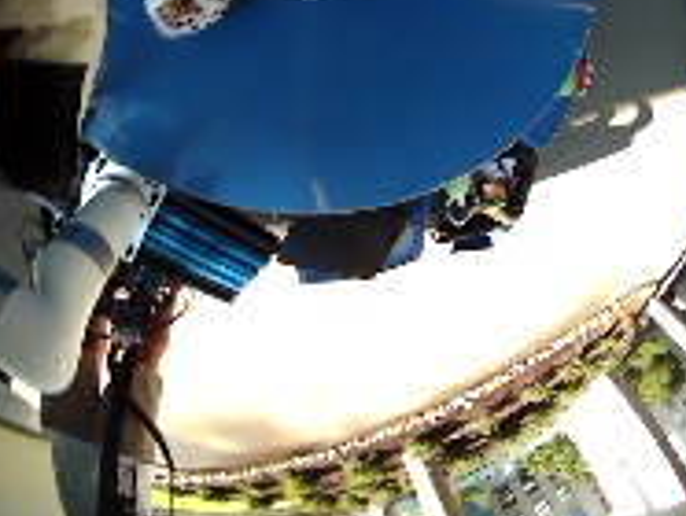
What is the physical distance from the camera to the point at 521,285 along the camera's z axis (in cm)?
255.0

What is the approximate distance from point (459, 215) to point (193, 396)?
3.060 m

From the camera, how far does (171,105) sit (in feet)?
0.925

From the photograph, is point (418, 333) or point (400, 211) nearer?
point (400, 211)

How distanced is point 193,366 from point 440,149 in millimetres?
2669

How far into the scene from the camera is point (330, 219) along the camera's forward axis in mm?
784

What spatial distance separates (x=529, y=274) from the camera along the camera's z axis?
246.5 centimetres

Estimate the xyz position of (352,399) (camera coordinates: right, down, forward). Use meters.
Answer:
(0.105, 1.670, 3.151)

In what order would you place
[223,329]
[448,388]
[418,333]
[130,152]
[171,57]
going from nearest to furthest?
1. [171,57]
2. [130,152]
3. [223,329]
4. [418,333]
5. [448,388]

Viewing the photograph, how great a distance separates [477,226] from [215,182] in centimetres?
116.9

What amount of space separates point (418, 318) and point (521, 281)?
1141 millimetres

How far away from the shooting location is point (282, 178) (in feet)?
1.272

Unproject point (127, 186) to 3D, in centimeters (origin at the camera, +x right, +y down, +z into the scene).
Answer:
(-34.5, -9.9, 36.1)

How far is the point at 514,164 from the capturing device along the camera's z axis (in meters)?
1.106

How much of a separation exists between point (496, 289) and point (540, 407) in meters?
3.956

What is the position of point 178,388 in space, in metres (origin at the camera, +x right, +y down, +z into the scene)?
(-1.653, 1.409, 2.516)

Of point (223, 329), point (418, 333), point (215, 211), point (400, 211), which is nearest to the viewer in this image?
point (215, 211)

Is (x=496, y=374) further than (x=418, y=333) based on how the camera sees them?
Yes

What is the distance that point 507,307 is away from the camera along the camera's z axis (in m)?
2.758

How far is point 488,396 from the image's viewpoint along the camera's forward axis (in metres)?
4.106

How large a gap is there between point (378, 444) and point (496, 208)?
4354 mm

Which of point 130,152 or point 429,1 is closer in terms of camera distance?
point 429,1

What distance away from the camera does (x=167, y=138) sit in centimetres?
30.8
